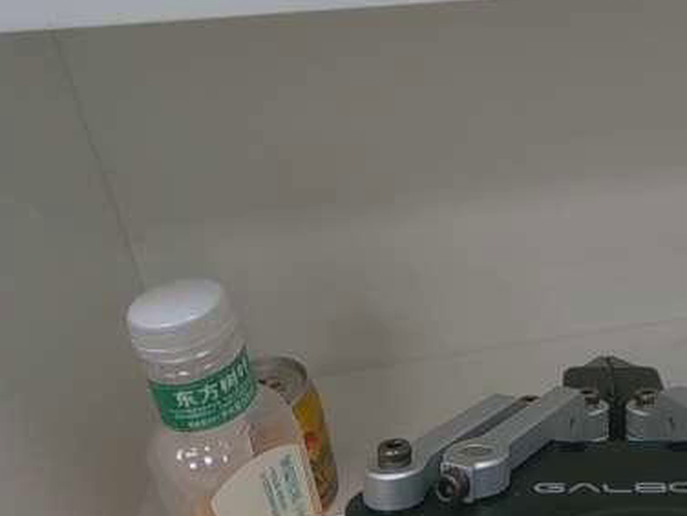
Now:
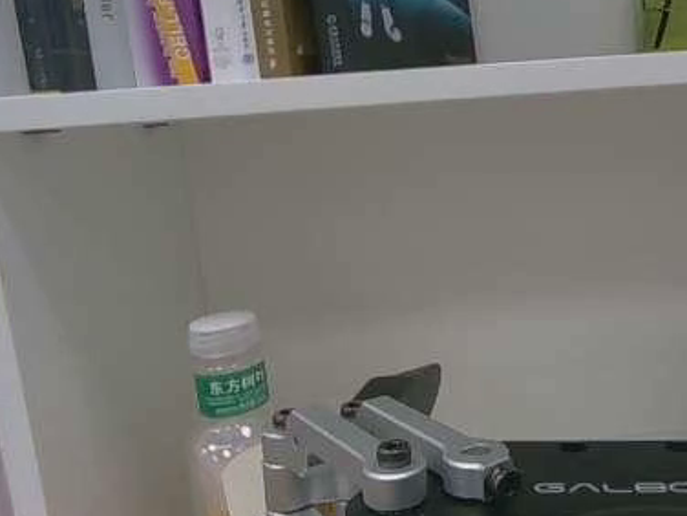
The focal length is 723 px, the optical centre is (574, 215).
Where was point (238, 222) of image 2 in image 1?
[144, 95]
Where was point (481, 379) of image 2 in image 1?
[480, 275]
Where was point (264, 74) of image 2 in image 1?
out of view
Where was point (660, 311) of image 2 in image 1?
out of view
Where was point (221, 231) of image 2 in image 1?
[121, 108]
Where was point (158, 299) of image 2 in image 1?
[50, 223]
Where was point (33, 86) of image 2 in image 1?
out of view
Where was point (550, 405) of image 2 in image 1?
[560, 298]
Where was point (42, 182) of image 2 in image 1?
out of view
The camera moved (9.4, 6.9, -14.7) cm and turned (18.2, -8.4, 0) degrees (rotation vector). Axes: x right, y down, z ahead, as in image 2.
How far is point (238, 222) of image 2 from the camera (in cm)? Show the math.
Match in image 1: (144, 95)
Lens distortion: small
With the camera's turn undone = (144, 95) rotated by (-18.2, 8.4, 0) degrees = (278, 327)
Parallax in y = 327 − 222 = 105 px
Pixels from centre = 327 − 215 = 112 px
Depth = (focal length × move down − pixels from centre × move ahead) ÷ parallax = (723 × 6.9 − 112 × (-14.7)) ÷ 105 = (4988.7 − (-1646.4)) ÷ 105 = 6635.1 ÷ 105 = 63.2 cm
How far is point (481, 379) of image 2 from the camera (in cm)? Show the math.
Match in image 1: (480, 275)
Lens distortion: small
With the camera's turn undone = (480, 275) rotated by (-18.2, 8.4, 0) degrees = (584, 520)
Parallax in y = 520 − 379 = 141 px
Pixels from centre = 520 − 215 = 305 px
Depth = (focal length × move down − pixels from centre × move ahead) ÷ parallax = (723 × 6.9 − 305 × (-14.7)) ÷ 141 = (4988.7 − (-4483.5)) ÷ 141 = 9472.2 ÷ 141 = 67.2 cm
